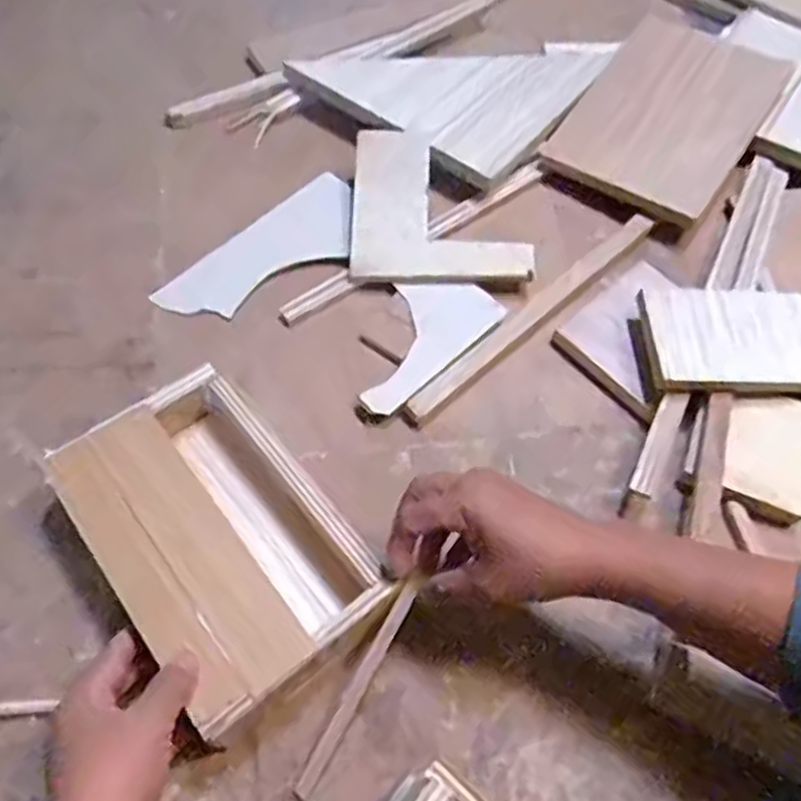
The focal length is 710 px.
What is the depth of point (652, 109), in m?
0.698
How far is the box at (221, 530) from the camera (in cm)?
47.8
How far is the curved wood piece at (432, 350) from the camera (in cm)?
60.5
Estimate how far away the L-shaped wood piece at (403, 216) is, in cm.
65.4
